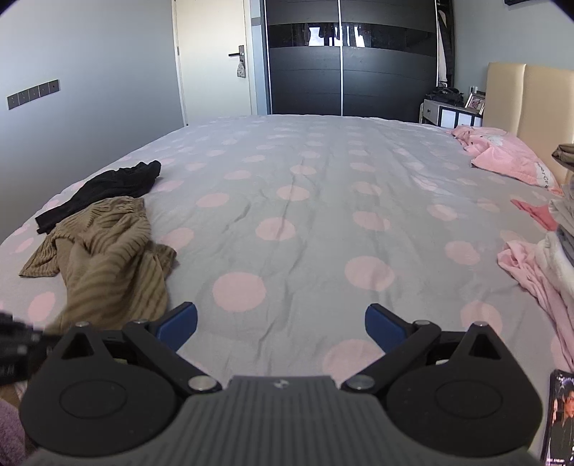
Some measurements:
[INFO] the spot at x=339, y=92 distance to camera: 214.6 cm
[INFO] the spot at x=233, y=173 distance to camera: 69.9 cm
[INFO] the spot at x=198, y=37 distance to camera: 200.1 cm
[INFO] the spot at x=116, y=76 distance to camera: 154.4 cm
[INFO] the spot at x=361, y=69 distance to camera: 196.6 cm
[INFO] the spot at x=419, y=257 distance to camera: 38.0 cm
